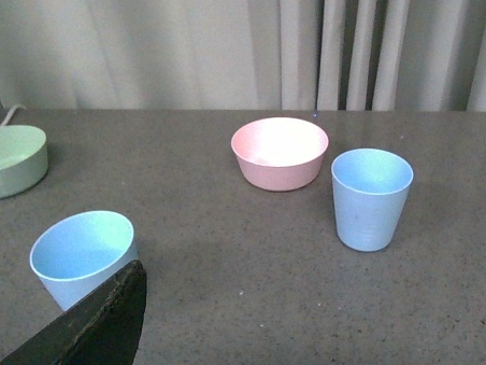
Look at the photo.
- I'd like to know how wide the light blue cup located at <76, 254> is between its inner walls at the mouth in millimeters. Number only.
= 70
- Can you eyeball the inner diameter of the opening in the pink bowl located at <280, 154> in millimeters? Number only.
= 117
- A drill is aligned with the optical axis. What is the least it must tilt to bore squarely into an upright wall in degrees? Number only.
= 33
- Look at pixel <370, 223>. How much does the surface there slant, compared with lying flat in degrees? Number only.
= 82
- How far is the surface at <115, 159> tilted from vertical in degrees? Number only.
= 90
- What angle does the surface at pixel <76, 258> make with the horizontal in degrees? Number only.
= 81
